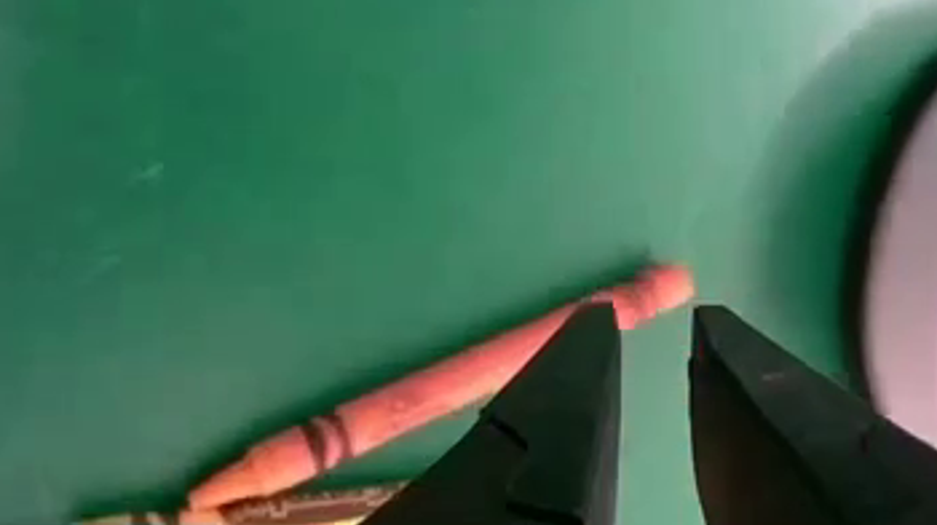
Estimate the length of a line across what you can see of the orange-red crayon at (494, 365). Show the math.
Physical span ≈ 9.8 cm
Endpoints: (180, 507), (690, 278)
Span in pixels = sqrt((690 - 180)^2 + (507 - 278)^2) = 559 px
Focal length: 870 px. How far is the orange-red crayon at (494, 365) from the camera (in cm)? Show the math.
Distance from the camera = focal length * physical span / span in pixels = 870 * 9.8 / 559 = 15.3 cm
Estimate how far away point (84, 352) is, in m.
0.124
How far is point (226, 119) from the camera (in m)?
0.129
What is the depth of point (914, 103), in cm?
20.2
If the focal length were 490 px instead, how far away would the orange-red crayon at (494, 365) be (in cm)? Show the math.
Distance from the camera = focal length * physical span / span in pixels = 490 * 9.8 / 559 = 8.6 cm
